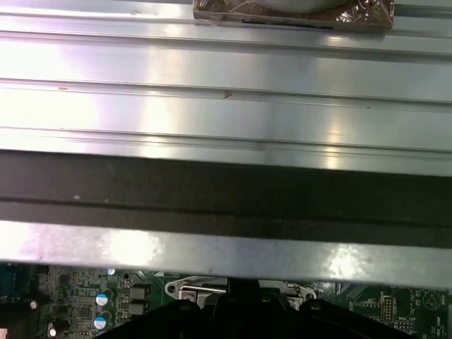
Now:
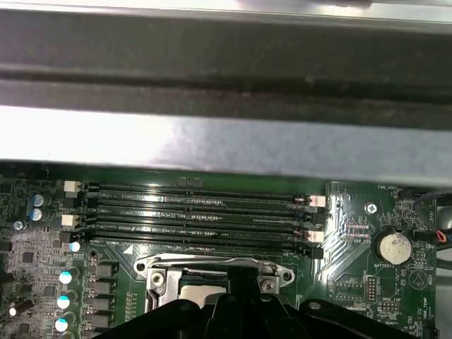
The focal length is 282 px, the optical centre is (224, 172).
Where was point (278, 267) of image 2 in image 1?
[301, 289]
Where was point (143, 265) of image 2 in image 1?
[173, 287]
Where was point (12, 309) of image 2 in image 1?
[52, 330]
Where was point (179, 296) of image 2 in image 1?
hidden
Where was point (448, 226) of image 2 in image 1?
out of view
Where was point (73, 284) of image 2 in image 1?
[107, 306]
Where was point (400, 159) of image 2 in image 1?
out of view
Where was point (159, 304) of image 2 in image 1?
hidden
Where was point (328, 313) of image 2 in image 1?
on the gripper
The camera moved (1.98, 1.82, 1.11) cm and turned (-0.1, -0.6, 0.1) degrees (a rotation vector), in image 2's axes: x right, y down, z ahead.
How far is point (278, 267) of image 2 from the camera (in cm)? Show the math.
Match in image 1: (301, 289)
Lens distortion: small
With the camera's turn undone = (301, 289) rotated by (0.1, 0.6, -0.1) degrees = (304, 289)
Parallax in x = 304 - 278 = 26 px
Pixels from centre = 304 - 224 = 80 px
Depth = (focal length · move right - pixels from centre · move ahead) / parallax = (282 · 1.98 - 80 · 1.11) / 26 = (558.36 - 88.8) / 26 = 469.56 / 26 = 18.1 cm
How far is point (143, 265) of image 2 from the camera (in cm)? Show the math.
Match in image 1: (173, 287)
Lens distortion: small
With the camera's turn undone = (173, 287) rotated by (0.1, 0.6, -0.1) degrees = (176, 286)
Parallax in x = 176 - 143 = 33 px
Pixels from centre = 176 - 224 = -48 px
Depth = (focal length · move right - pixels from centre · move ahead) / parallax = (282 · 1.98 - (-48) · 1.11) / 33 = (558.36 - (-53.28)) / 33 = 611.64 / 33 = 18.5 cm
